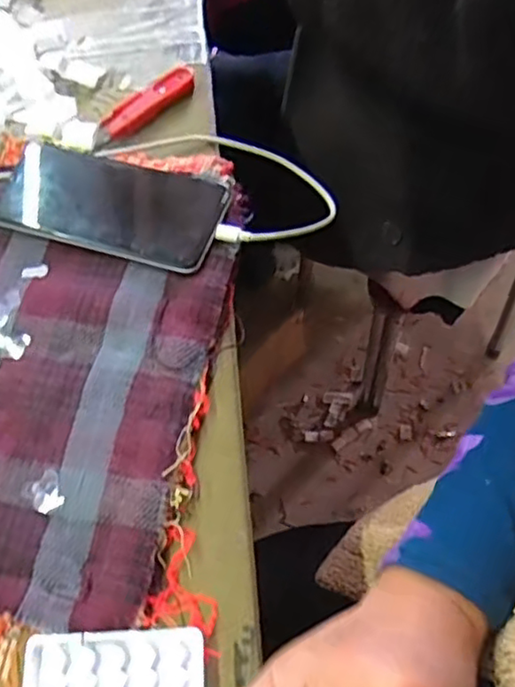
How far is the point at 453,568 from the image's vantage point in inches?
11.11

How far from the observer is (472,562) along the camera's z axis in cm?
28.3

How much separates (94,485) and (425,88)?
0.41 metres

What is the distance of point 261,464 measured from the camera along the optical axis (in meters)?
1.16

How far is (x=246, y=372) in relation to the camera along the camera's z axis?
3.785ft

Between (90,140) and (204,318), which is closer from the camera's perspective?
(204,318)

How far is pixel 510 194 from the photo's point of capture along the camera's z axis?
633mm

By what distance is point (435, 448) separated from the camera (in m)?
1.17

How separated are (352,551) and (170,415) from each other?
0.642 feet

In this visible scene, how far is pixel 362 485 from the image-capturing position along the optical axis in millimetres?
1128

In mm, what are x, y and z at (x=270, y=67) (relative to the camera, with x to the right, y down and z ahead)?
(11, -284, 749)

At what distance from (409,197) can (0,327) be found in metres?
0.43

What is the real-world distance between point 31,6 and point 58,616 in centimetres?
56.1

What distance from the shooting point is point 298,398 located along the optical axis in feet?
4.11

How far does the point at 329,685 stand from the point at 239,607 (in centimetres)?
11.1

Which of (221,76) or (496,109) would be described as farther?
(221,76)

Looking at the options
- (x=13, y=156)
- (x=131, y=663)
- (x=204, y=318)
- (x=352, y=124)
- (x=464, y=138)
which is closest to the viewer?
(x=131, y=663)

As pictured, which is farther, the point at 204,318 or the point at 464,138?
the point at 464,138

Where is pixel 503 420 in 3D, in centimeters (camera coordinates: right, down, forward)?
(13.3, 4.6, 35.1)

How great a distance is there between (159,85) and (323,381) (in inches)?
31.36

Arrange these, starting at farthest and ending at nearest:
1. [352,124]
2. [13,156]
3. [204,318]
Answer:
[352,124] > [13,156] > [204,318]

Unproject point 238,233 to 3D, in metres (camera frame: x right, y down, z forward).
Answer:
(-0.014, -0.066, 0.438)

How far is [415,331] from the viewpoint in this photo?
128.1cm
